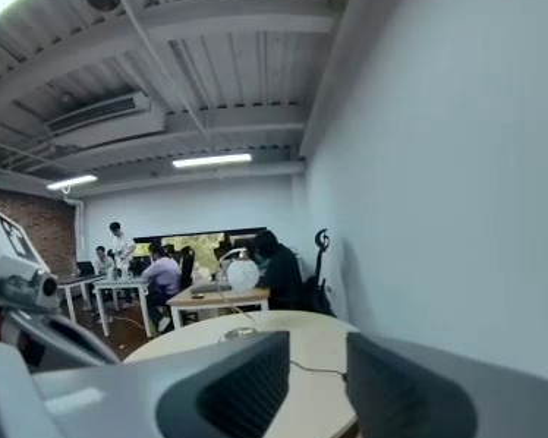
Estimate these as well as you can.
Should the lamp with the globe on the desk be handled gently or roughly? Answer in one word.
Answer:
Gently
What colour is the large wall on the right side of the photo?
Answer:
The wall on the right is a pale bluish white.
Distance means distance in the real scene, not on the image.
Tell me how far it is between the spot at x=131, y=208 and the spot at x=460, y=219.
Answer:
5.55 m
Could you tell me how far apart the spot at x=148, y=302 and the distant lamp located at x=238, y=277 really are?
Answer:
2.57 m
What depth does the camera see the distant lamp located at x=238, y=277 at?
Answer:
0.87 m
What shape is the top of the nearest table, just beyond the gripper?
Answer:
The nearest table has a rounded top.
From where this photo was taken, how far away is the spot at x=268, y=219?
Answer:
4.59 m
